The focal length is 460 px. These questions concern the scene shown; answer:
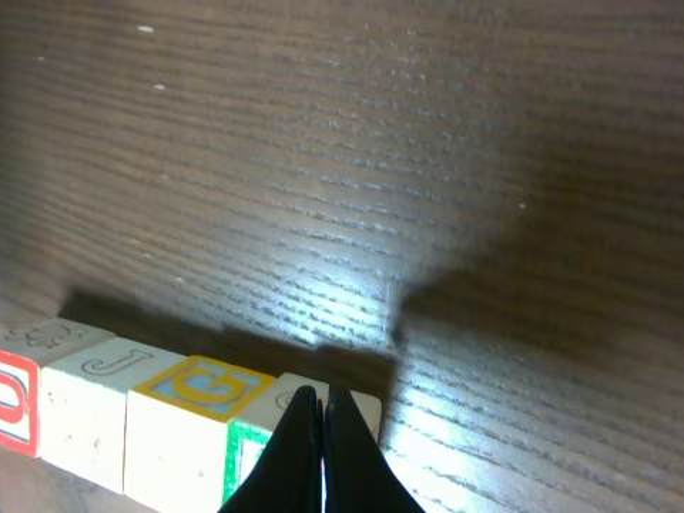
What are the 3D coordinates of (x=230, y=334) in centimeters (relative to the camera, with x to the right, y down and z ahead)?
(-3.4, 2.3, 13.7)

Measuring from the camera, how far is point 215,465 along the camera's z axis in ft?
0.352

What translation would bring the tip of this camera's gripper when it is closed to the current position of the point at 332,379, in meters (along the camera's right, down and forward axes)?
(0.003, 0.000, 0.034)

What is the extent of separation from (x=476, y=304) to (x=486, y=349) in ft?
0.038

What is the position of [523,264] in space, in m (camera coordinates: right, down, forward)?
(0.042, 0.002, 0.110)

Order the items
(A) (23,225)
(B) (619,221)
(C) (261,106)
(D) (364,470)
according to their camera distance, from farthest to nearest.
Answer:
1. (A) (23,225)
2. (C) (261,106)
3. (B) (619,221)
4. (D) (364,470)

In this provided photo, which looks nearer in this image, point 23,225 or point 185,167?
point 185,167

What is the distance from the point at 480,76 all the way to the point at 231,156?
68mm

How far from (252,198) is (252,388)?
5.2 cm

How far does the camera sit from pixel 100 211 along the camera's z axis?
0.147 meters

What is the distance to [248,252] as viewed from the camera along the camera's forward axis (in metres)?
0.132

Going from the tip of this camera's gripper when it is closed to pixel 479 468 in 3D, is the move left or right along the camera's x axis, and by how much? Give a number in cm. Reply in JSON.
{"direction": "right", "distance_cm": 4.1}

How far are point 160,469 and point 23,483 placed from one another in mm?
109

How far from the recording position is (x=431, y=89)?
112 mm

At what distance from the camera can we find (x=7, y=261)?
0.163 meters

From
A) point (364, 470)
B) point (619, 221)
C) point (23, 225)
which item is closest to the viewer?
point (364, 470)

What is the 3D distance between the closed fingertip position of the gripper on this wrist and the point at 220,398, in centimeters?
3.4

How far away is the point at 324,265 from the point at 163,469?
66mm

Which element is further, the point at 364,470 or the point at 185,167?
the point at 185,167

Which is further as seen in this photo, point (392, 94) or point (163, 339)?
point (163, 339)

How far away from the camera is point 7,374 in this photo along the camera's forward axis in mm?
127

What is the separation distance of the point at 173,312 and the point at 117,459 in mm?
44

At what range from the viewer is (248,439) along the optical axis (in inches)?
4.14

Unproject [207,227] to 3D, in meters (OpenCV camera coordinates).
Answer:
(-0.040, -0.009, 0.135)

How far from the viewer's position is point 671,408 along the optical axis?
0.344 feet

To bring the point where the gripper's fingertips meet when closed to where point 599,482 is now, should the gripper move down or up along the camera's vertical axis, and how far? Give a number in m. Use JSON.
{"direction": "down", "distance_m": 0.018}

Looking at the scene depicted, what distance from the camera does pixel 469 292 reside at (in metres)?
0.115
